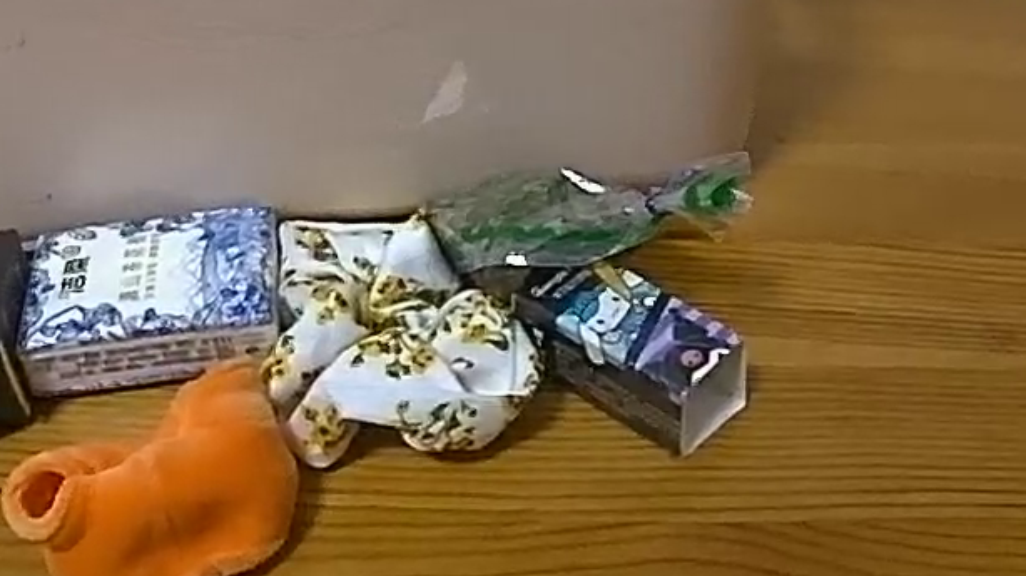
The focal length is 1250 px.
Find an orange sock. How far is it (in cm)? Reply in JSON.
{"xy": [161, 500], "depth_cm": 24.2}
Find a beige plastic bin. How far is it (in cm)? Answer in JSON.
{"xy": [269, 15], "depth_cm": 28.4}
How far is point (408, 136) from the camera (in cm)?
31.5
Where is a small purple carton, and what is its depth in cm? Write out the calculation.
Location: (645, 349)
Edges: (533, 289), (740, 411)
Size in the image = √((740 - 533)² + (411 - 289)²) = 240 px
Physical size ≈ 5.5 cm
Distance = focal length × physical size / size in the image = 1250 × 5.5 / 240 = 28.6 cm
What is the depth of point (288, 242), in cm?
30.9
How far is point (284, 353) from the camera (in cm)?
27.7
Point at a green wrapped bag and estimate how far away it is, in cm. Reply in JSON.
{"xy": [587, 207], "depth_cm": 28.8}
